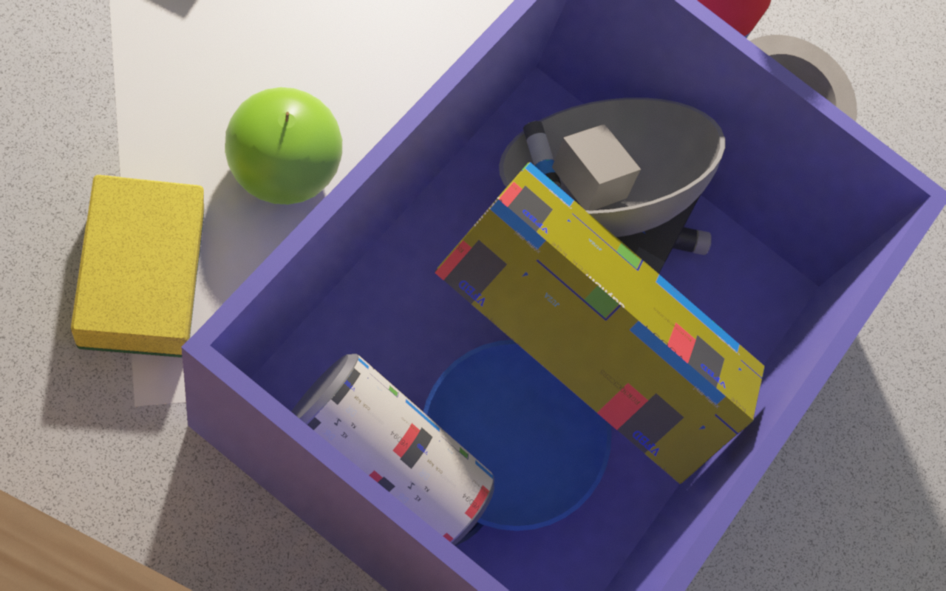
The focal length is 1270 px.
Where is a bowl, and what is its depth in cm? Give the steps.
Pixel: (522, 434)
Edges: (437, 380), (581, 505)
Size in the image = √((581 − 437)² + (505 − 380)²) = 191 px
True size ≈ 12.5 cm
Distance from the camera = focal length × true size / size in the image = 1270 × 12.5 / 191 = 83.1 cm
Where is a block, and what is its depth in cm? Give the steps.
Pixel: (596, 168)
Edges: (570, 135), (620, 199)
Size in the image = √((620 − 570)² + (199 − 135)²) = 81 px
True size ≈ 5.6 cm
Distance from the camera = focal length × true size / size in the image = 1270 × 5.6 / 81 = 87.8 cm
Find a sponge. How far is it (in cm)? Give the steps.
Pixel: (138, 267)
Edges: (128, 353), (147, 179)
Size in the image = √((147 − 128)² + (353 − 179)²) = 175 px
True size ≈ 11.9 cm
Distance from the camera = focal length × true size / size in the image = 1270 × 11.9 / 175 = 86.4 cm
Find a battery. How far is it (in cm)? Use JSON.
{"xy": [540, 150], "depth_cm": 89.3}
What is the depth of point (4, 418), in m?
0.834
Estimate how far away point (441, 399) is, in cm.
85.1
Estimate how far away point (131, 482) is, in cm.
83.5
